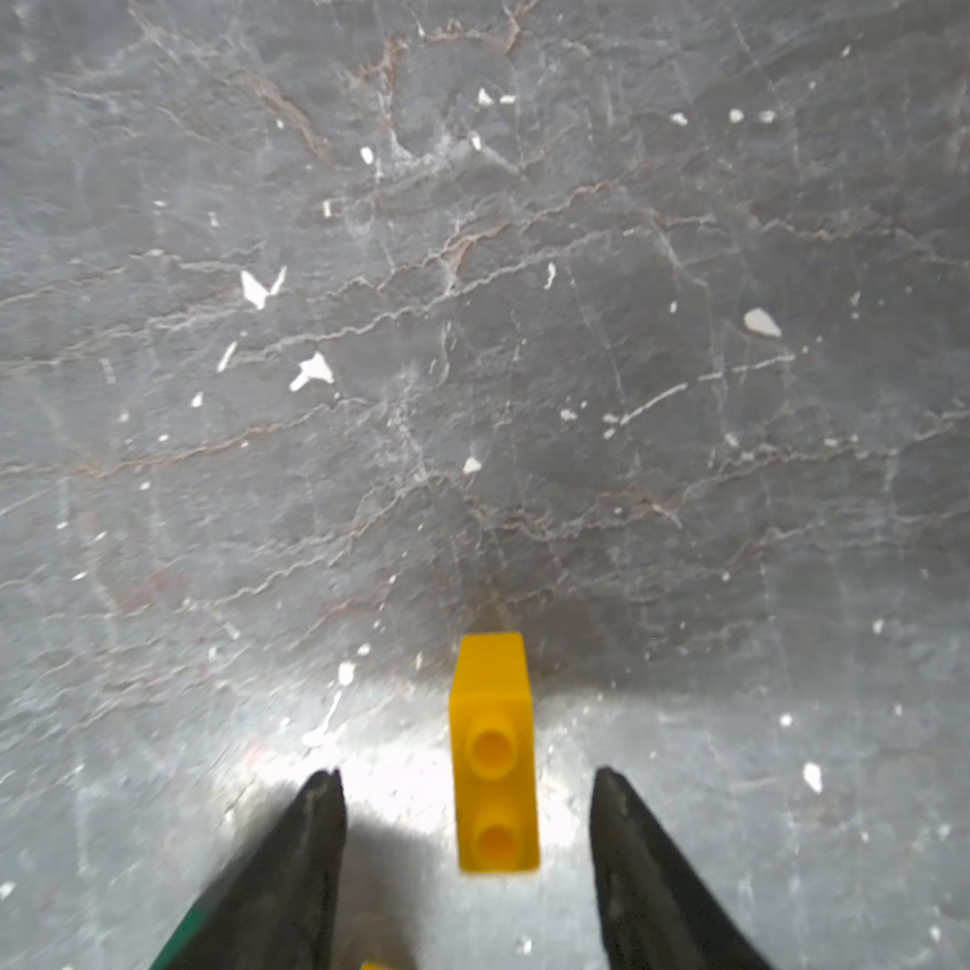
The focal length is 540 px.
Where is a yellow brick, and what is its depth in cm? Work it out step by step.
Location: (482, 793)
Endpoints: (451, 755), (533, 751)
Size in the image = √((533 − 451)² + (755 − 751)²) = 82 px
Physical size ≈ 1.5 cm
Depth = focal length × physical size ÷ size in the image = 540 × 1.5 ÷ 82 = 9.9 cm
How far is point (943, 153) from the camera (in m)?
0.13
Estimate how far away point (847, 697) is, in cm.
13.3
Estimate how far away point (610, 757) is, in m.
0.14
